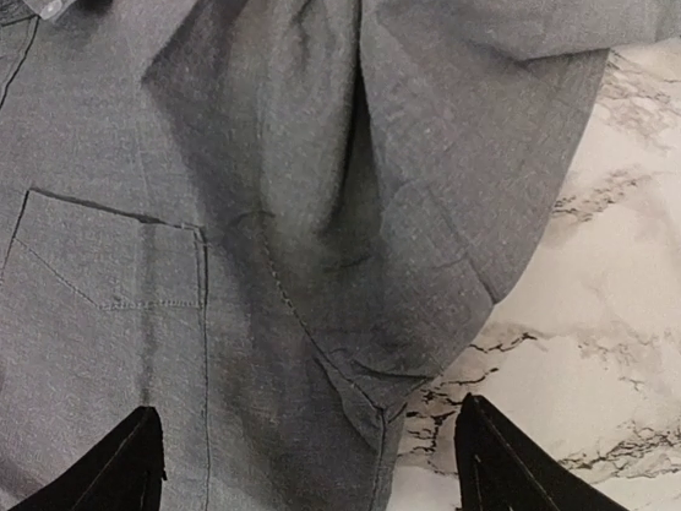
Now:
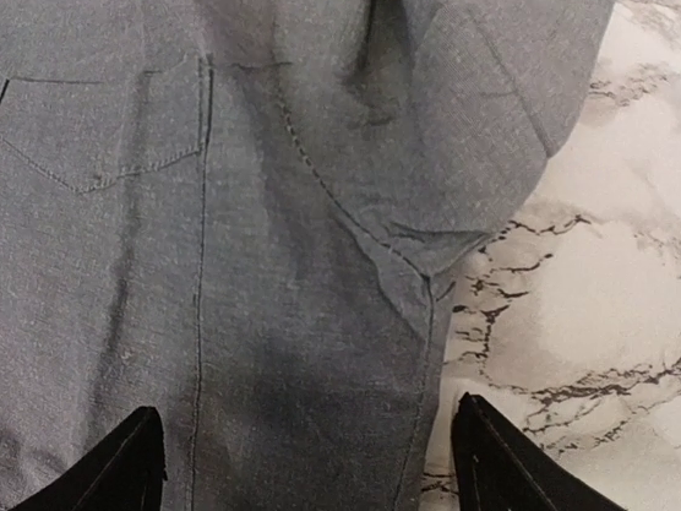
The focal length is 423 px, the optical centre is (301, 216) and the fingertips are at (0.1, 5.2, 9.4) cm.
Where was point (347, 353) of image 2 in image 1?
[315, 465]
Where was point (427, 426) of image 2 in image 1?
[381, 508]
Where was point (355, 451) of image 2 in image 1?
out of view
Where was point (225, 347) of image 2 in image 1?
[227, 450]
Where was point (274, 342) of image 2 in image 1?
[262, 454]
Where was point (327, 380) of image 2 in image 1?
[301, 483]
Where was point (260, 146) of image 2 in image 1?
[248, 310]
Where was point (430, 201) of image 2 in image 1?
[386, 348]
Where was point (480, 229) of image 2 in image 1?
[424, 374]
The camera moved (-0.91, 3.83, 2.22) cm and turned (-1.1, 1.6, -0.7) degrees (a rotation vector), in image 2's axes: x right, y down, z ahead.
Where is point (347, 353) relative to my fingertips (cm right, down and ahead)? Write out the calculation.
In image 1: (315, 465)
Lens distortion: too large to triangulate
Depth by eye ≈ 9.1 cm
Right of the camera ≈ 1.0 cm
Down from the camera ≈ 3.1 cm
From the fingertips = (right, down, depth) − fingertips = (1.0, 3.1, 9.1) − (0.1, 5.2, 9.4) = (0.9, -2.1, -0.3) cm
Is that point where the fingertips would close? no
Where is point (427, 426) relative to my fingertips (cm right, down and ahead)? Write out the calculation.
In image 1: (381, 508)
Lens distortion: too large to triangulate
Depth by eye ≈ 9.2 cm
Right of the camera ≈ 3.1 cm
Down from the camera ≈ 5.2 cm
From the fingertips = (right, down, depth) − fingertips = (3.1, 5.2, 9.2) − (0.1, 5.2, 9.4) = (3.0, 0.0, -0.2) cm
Is that point where the fingertips would close? maybe
